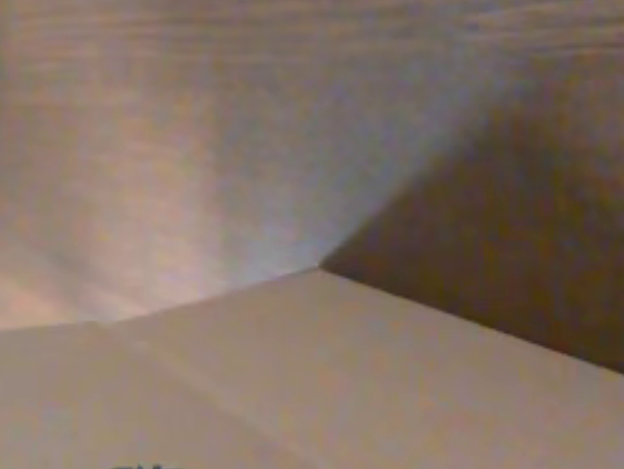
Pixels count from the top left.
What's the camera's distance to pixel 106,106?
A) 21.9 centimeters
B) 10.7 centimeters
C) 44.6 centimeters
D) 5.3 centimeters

C

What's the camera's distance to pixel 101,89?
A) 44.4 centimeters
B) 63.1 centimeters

A

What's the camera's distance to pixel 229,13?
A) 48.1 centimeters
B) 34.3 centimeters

B

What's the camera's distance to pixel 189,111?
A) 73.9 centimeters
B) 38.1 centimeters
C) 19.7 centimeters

B

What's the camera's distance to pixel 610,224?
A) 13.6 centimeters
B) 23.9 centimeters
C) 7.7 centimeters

B

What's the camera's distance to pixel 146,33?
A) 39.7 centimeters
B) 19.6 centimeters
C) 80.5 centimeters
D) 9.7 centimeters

A

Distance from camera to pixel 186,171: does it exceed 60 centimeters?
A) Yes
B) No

B

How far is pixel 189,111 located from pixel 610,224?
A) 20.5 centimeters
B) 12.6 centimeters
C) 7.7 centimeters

A

